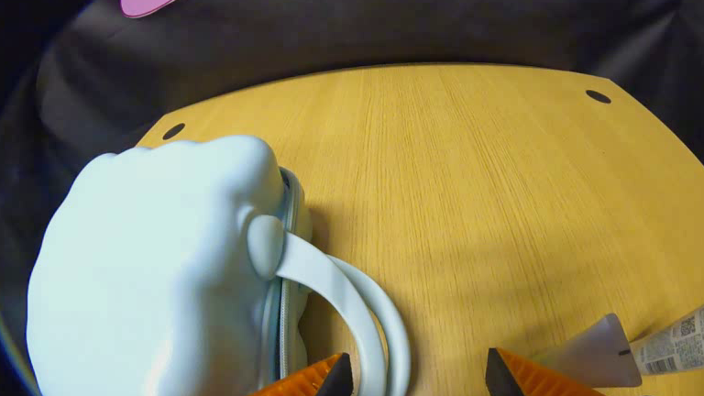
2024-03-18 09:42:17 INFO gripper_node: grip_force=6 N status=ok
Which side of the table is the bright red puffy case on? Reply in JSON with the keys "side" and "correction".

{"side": "left", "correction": "The puffy case is pale blue, not bright red."}

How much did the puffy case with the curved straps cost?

I can't tell its price from the photo.

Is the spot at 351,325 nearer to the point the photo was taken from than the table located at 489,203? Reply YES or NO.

YES

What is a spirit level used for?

A spirit level is used to check whether a surface is perfectly horizontal or vertical.

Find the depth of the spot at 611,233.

20.1cm

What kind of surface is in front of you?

It's a light, yellowish wood-grain tabletop.

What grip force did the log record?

The log recorded a grip force of 6 N.

